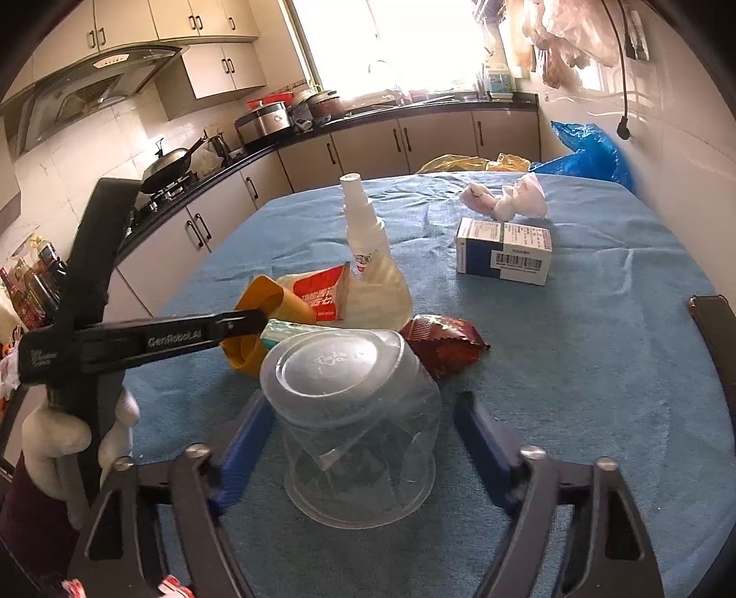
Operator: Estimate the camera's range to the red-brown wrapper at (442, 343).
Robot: Approx. 5.1 inches.
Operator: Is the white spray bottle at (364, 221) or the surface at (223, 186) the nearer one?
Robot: The white spray bottle at (364, 221).
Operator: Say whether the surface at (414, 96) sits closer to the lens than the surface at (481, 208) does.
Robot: No.
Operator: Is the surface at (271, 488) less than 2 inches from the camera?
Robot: No.
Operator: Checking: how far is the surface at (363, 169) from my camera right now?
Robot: Approx. 54.7 inches.
